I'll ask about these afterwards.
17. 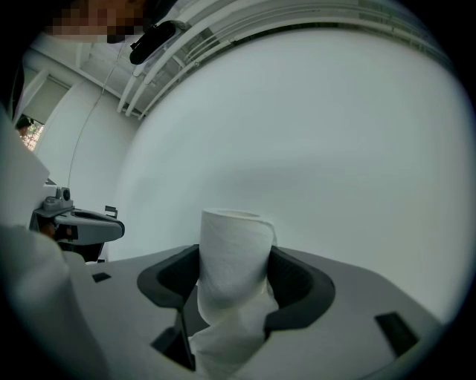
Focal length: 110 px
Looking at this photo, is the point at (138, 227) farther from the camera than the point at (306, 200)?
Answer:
yes
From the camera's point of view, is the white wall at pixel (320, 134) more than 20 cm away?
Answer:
no
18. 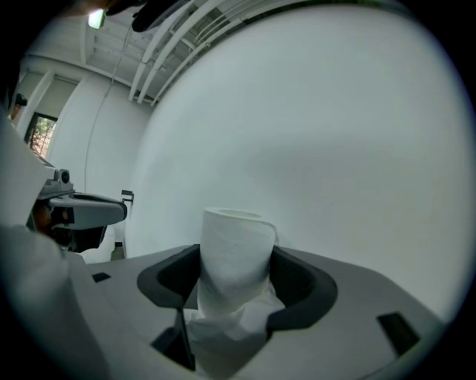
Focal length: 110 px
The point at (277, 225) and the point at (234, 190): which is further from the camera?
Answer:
the point at (234, 190)
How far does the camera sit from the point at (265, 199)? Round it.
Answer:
about 13 cm
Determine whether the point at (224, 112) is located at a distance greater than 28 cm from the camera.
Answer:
no
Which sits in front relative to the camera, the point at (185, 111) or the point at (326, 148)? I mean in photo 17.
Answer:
the point at (326, 148)
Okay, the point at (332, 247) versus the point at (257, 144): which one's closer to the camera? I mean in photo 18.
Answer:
the point at (332, 247)
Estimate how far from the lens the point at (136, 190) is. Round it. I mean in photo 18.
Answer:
about 66 cm
